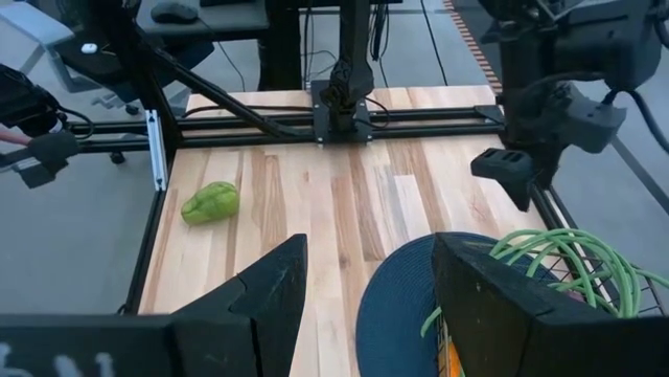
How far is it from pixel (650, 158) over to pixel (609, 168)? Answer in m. 0.29 m.
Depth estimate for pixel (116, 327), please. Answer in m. 0.04 m.
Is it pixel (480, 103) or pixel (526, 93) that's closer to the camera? Pixel (526, 93).
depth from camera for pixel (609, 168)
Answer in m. 1.90 m.
